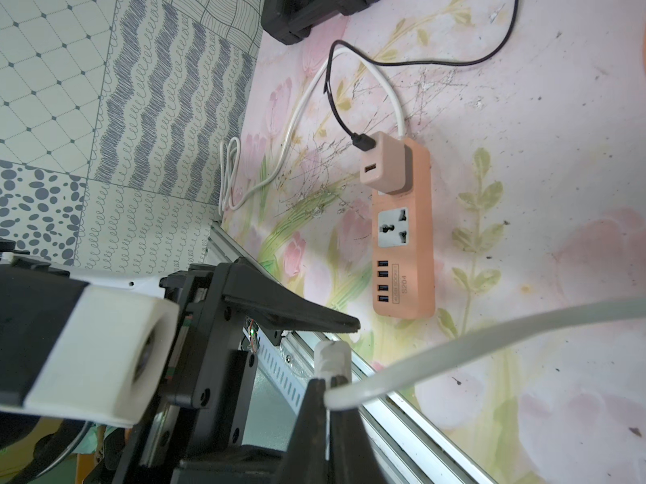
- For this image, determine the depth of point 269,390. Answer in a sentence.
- Point 269,390 is at a depth of 43.5cm.
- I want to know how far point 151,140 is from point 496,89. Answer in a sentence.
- A straight line from point 151,140 to point 496,89 would be 63.0cm long.
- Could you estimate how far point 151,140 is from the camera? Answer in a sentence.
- Relative to the camera, point 151,140 sits at a depth of 58.1cm.
